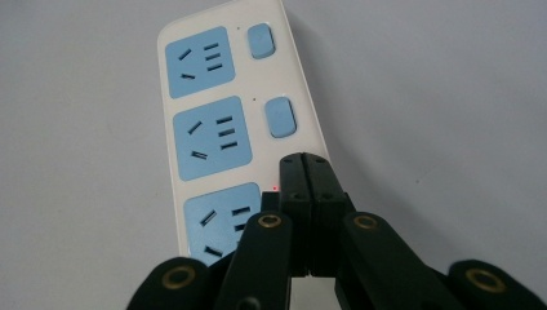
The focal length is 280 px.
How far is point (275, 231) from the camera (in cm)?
6.5
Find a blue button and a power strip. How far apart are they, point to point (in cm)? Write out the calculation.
Blue button: at (261, 40), depth ≈ 13.4 cm
Power strip: at (241, 122), depth ≈ 12.5 cm
Gap across the image ≈ 4.1 cm
Depth gap = 13.4 - 12.5 = 0.9 cm
Total distance = √(gap across the image² + depth gap²) = √(4.1² + 0.9²) = 4.2 cm
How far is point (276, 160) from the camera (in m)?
0.117
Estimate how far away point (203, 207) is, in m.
0.118
